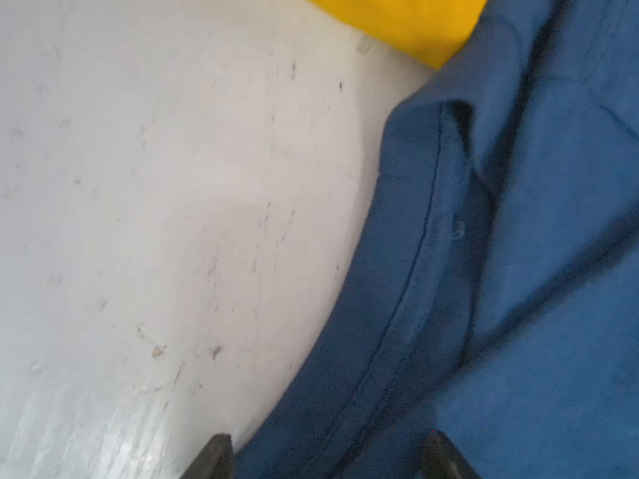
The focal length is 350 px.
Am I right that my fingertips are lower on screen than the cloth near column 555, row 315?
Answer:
yes
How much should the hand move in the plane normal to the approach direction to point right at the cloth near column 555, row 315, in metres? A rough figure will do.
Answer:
0.08 m right; 0.02 m up
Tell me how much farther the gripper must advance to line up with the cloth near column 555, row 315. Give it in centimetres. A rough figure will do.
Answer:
2 cm
